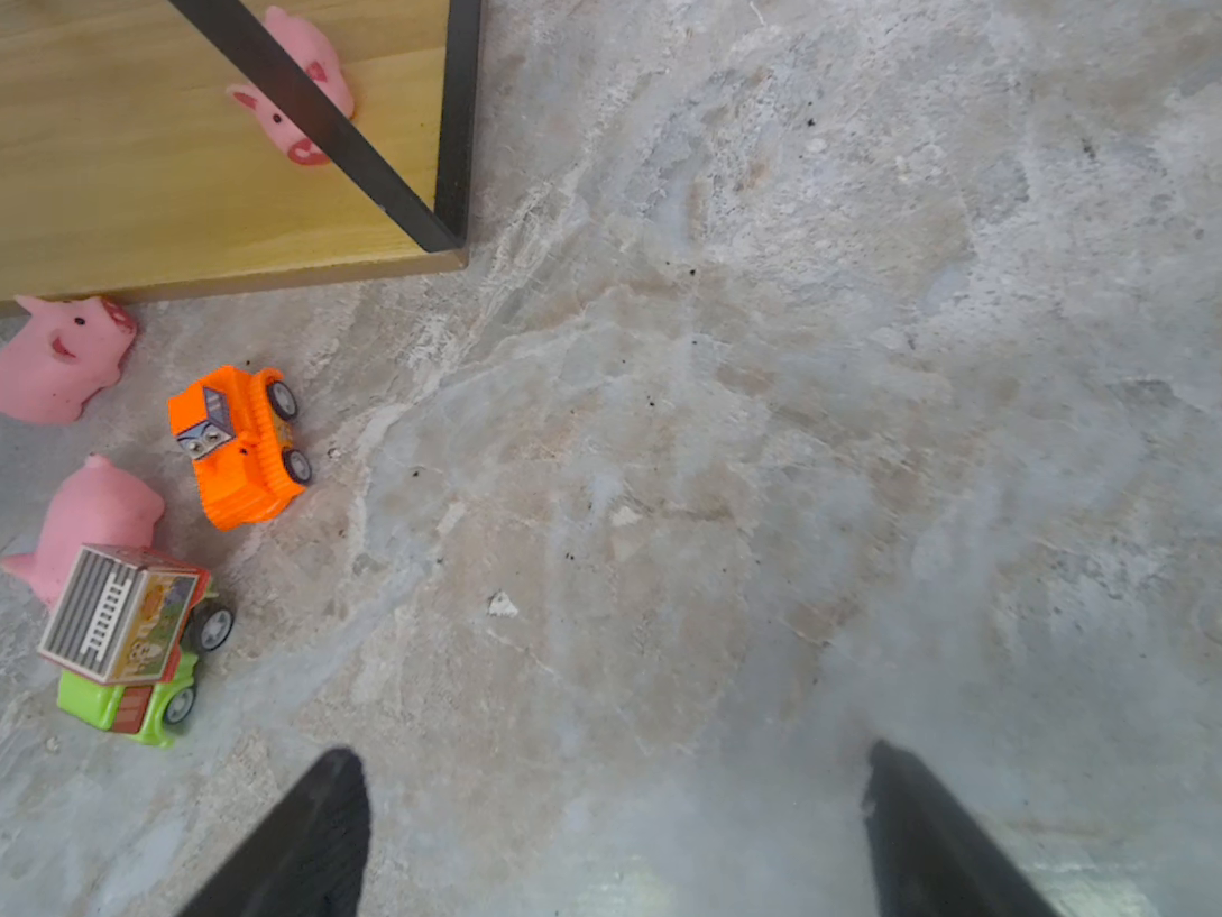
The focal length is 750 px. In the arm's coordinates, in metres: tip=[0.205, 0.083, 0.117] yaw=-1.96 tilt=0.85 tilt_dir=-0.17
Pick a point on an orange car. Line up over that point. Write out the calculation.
Orange car: at (236, 410)
Where the gripper would land: (710, 720)
Gap right in the picture ≈ -0.137 m
Gap up in the picture ≈ 0.082 m
Picture right, in the arm's axes = (cos(yaw), sin(yaw)) = (cos(-1.96), sin(-1.96)) = (-0.379, -0.925)
Picture up, in the arm's axes = (-sin(yaw), cos(yaw)) = (0.925, -0.379)
Move = gap right · picture right + gap up · picture up = -0.137 · (-0.379, -0.925) + 0.082 · (0.925, -0.379) = (0.128, 0.096) m
Target = tip + move = (0.205, 0.083) + (0.128, 0.096) = (0.333, 0.179) m
Length of the move = √(0.128² + 0.096²) = 0.160 m
Lined up to begin with (within 0.02 m)? 0.160 ≥ 0.02, so no
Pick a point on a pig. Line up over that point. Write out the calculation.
Pig: at (56, 364)
Where the gripper would land: (710, 720)
Gap right in the picture ≈ -0.211 m
Gap up in the picture ≈ 0.103 m
Picture right, in the arm's axes = (cos(yaw), sin(yaw)) = (cos(-1.96), sin(-1.96)) = (-0.379, -0.925)
Picture up, in the arm's axes = (-sin(yaw), cos(yaw)) = (0.925, -0.379)
Move = gap right · picture right + gap up · picture up = -0.211 · (-0.379, -0.925) + 0.103 · (0.925, -0.379) = (0.175, 0.156) m
Target = tip + move = (0.205, 0.083) + (0.175, 0.156) = (0.380, 0.239) m
Length of the move = √(0.175² + 0.156²) = 0.234 m
Lined up to begin with (within 0.02 m)? 0.234 ≥ 0.02, so no
